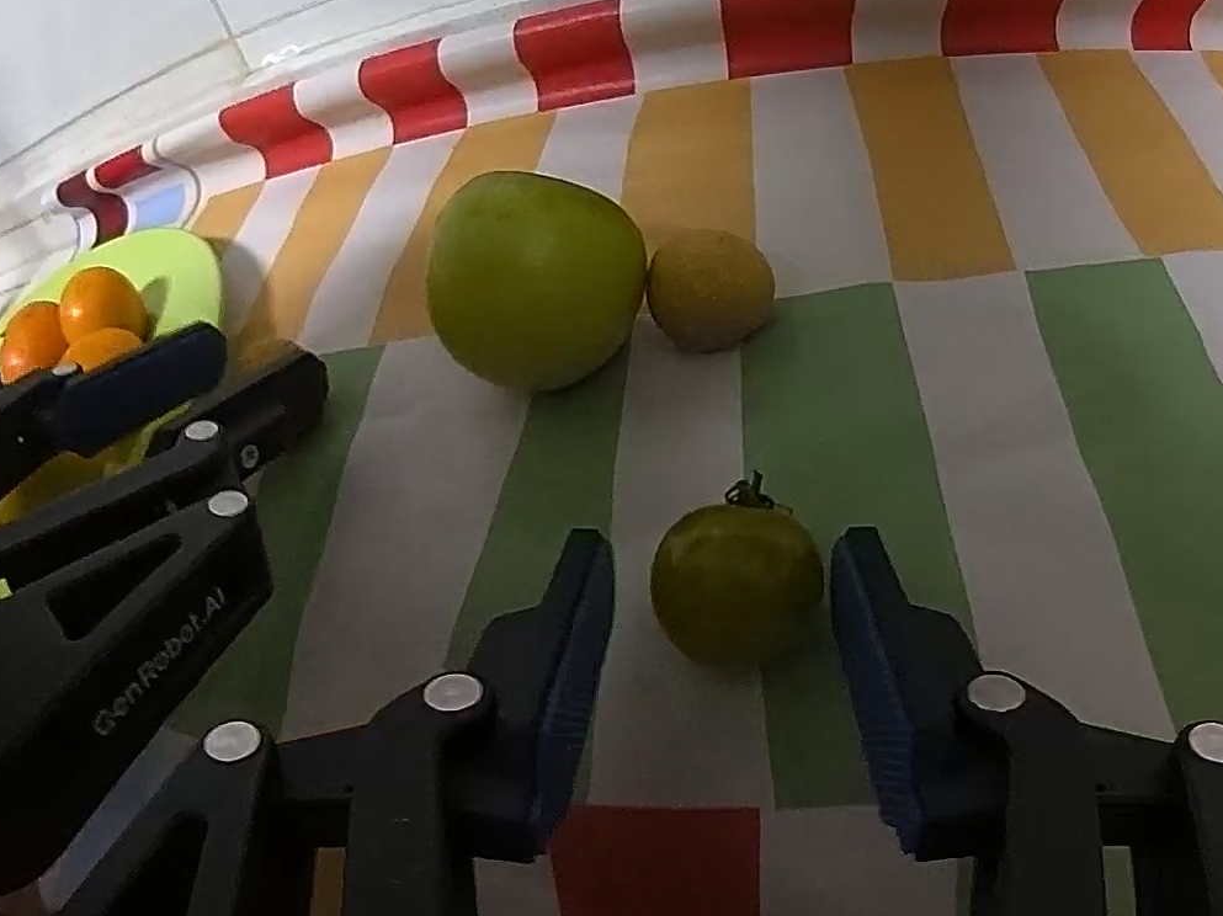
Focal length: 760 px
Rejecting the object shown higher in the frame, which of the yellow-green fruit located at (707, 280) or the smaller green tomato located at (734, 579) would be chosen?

The smaller green tomato.

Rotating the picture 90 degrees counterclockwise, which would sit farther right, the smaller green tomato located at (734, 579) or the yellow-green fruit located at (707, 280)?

The smaller green tomato.

